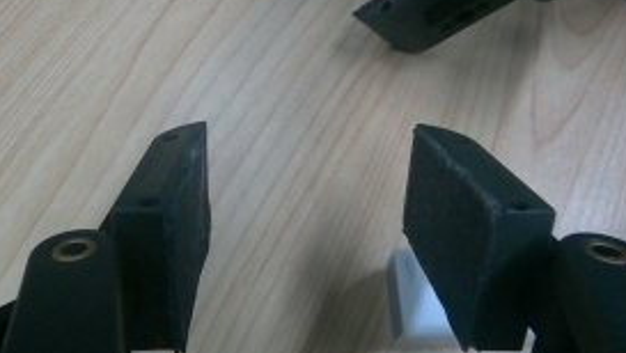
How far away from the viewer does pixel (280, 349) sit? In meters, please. about 0.123 meters
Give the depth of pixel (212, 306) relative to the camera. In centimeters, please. about 12.6 centimeters
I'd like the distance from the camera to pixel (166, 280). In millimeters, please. about 75 millimeters
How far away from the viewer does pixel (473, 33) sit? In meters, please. about 0.166 meters
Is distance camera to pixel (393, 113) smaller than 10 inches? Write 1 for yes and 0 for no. 1
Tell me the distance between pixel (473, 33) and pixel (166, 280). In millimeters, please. about 133 millimeters
